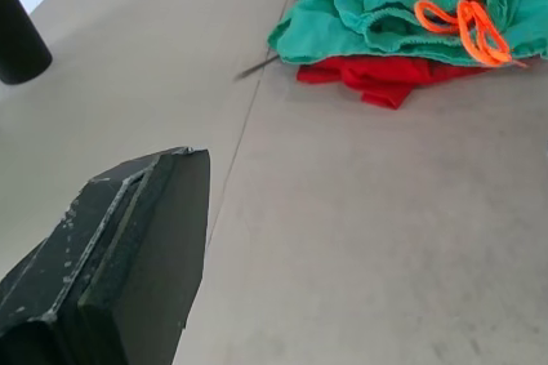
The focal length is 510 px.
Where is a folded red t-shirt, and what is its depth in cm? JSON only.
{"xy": [365, 76], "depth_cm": 41.8}
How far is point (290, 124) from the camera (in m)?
0.426
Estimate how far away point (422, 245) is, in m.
0.307
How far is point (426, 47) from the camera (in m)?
0.394
